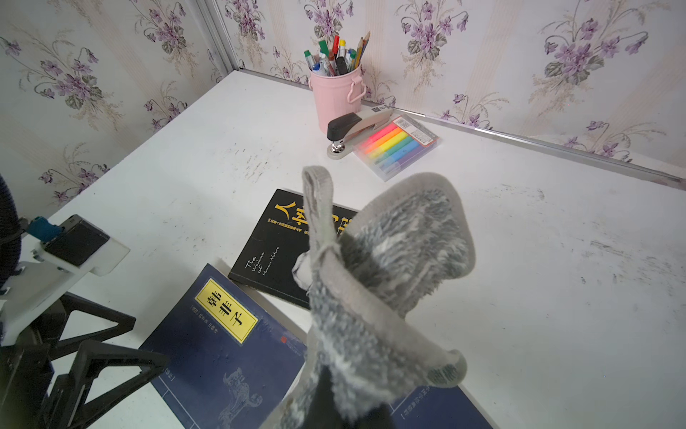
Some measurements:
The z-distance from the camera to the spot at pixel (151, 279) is 35.8 cm.
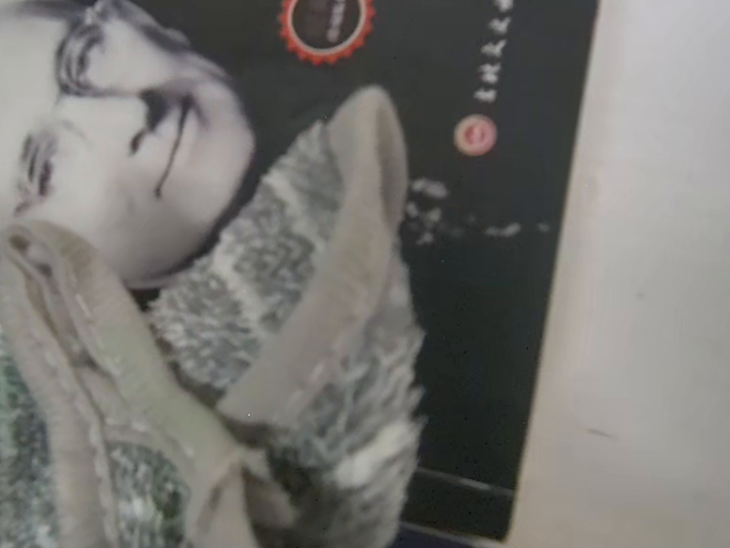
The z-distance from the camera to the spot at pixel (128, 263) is 11.4 cm.
